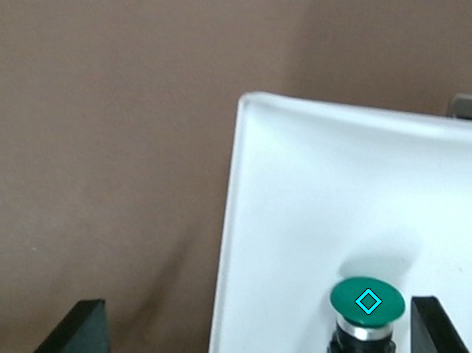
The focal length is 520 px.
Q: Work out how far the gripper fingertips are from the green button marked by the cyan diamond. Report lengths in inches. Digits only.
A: 4.3
